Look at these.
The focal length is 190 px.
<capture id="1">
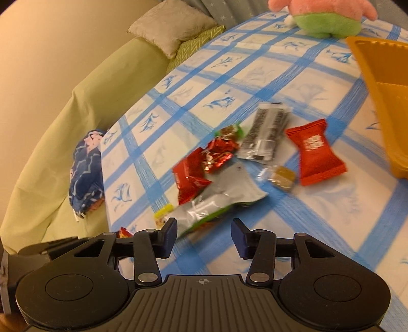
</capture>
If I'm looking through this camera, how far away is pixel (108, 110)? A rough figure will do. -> approx. 1101 mm
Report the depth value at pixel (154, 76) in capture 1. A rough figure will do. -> approx. 1127 mm
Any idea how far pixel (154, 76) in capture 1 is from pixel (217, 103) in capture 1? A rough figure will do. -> approx. 1049 mm
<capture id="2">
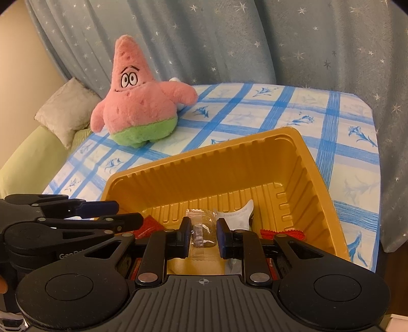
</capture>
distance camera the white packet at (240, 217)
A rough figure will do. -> approx. 207 mm
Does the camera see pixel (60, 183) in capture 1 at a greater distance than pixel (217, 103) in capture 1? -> yes
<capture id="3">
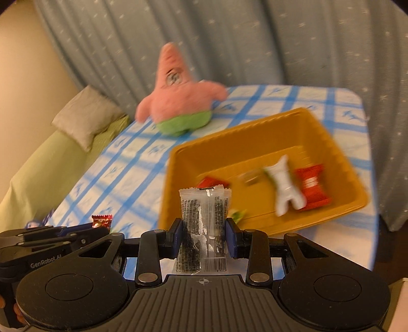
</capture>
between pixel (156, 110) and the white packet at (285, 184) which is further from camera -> pixel (156, 110)
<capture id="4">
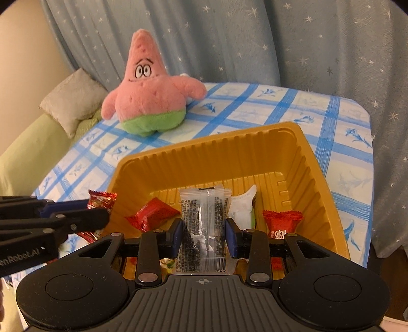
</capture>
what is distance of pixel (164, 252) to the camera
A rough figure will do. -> approx. 91 mm
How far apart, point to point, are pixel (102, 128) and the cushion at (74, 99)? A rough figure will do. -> approx. 754 mm
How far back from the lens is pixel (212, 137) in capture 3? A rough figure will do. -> approx. 341 mm
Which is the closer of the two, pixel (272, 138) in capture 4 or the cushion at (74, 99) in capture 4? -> pixel (272, 138) in capture 4
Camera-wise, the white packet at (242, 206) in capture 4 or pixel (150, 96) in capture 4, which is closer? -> the white packet at (242, 206) in capture 4
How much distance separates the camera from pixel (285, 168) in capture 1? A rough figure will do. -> approx. 179 mm
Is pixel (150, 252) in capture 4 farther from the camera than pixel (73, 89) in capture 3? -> no
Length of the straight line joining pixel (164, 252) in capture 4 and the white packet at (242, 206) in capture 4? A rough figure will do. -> approx. 144 mm
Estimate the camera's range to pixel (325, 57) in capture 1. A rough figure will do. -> approx. 237 mm
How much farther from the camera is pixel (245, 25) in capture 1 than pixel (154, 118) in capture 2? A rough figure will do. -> 116 mm
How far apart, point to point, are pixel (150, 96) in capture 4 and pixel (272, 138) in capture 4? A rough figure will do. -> approx. 250 mm
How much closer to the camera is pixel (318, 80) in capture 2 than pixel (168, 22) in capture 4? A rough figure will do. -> 100 mm
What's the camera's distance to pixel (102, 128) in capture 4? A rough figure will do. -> approx. 585 mm
